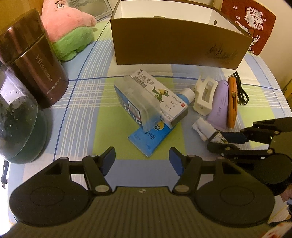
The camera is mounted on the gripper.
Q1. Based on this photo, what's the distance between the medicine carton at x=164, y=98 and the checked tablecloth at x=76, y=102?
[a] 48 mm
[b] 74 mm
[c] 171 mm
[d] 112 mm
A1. c

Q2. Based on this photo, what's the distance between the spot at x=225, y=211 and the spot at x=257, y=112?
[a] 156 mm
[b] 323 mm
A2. b

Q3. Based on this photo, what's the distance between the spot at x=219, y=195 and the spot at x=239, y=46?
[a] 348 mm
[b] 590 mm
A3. a

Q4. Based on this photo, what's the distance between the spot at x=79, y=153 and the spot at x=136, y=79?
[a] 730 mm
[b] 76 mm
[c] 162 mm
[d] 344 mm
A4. c

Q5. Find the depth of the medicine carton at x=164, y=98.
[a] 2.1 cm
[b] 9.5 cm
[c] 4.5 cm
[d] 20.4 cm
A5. d

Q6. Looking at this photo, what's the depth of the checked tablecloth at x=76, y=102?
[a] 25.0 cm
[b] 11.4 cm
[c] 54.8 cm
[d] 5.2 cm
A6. a

